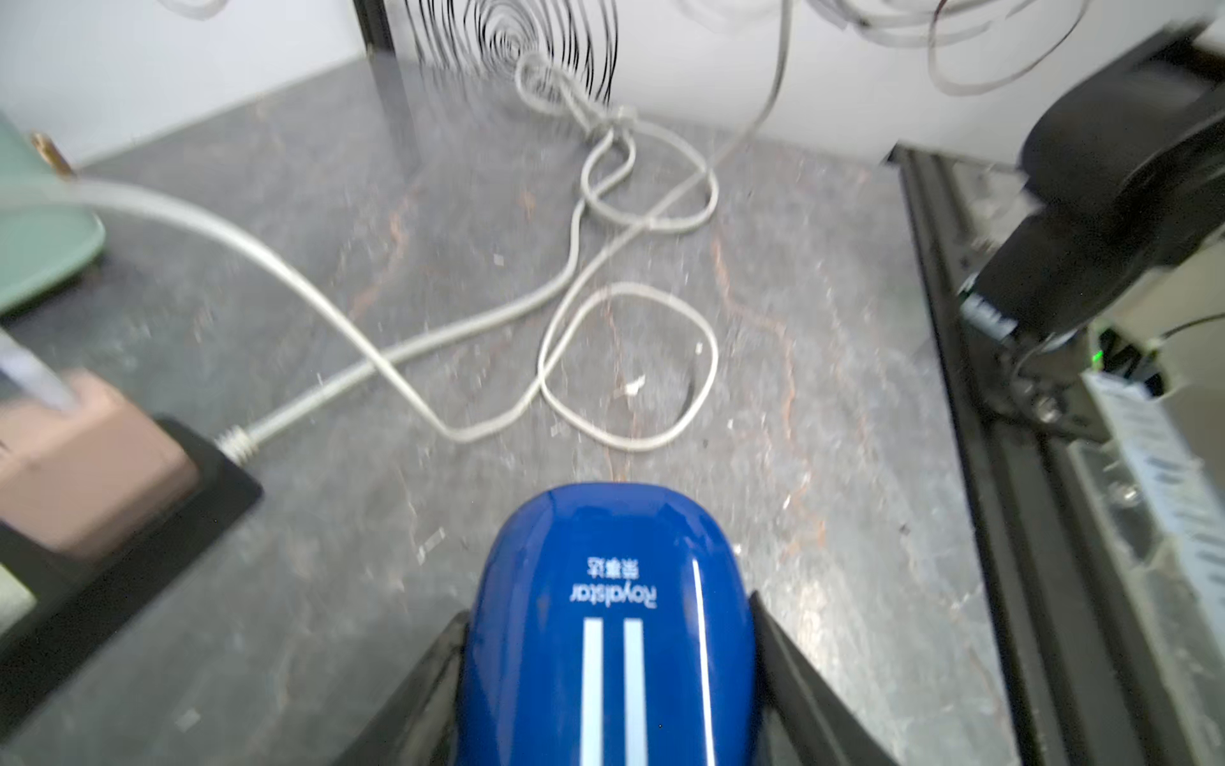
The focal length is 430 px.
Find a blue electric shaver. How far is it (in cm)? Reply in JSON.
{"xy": [607, 629], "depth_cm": 7.2}
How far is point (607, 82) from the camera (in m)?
0.579
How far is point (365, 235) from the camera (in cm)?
33.3
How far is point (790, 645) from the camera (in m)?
0.079
